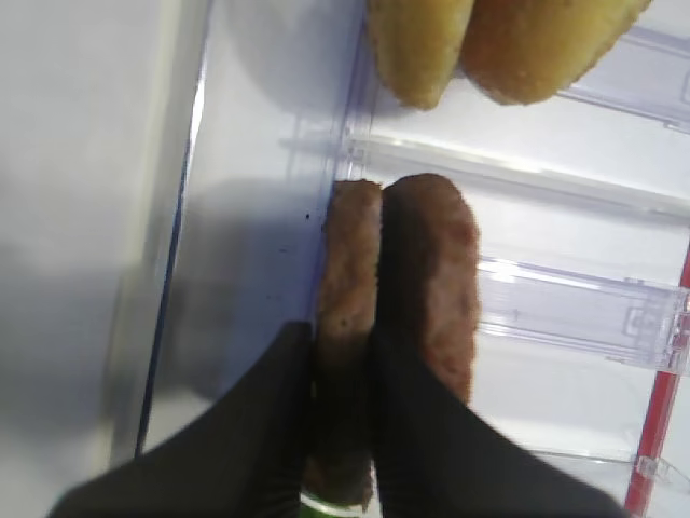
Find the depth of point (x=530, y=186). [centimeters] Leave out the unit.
22.8
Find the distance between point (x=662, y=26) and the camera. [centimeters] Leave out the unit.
22.8
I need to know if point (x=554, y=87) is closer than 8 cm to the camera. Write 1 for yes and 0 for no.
0
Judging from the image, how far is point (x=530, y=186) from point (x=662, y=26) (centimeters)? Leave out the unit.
8.8
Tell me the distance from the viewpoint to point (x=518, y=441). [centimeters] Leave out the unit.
24.1
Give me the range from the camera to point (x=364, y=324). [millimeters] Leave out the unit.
118
